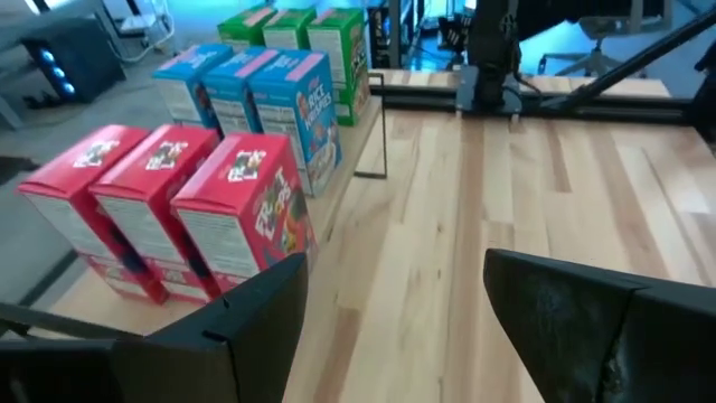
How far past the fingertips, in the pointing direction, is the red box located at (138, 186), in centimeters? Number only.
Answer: 9.9
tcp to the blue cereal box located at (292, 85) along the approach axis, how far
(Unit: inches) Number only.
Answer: 8.2
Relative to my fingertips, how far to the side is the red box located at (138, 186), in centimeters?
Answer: 13.7 to the left
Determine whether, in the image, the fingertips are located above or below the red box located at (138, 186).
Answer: below
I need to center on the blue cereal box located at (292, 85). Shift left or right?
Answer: left
